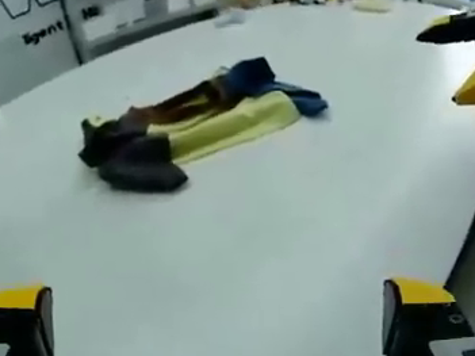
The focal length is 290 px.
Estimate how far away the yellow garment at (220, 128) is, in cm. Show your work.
Actual size ~ 17.1 cm
Edge pixels: (171, 143), (295, 107)
Apparent size = sqrt((295 - 171)**2 + (143 - 107)**2) = 129 px
Depth = focal length * actual size / apparent size = 290 * 17.1 / 129 = 38.4 cm
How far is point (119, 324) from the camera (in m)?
0.184
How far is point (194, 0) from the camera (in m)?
2.276
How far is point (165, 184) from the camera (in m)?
0.301
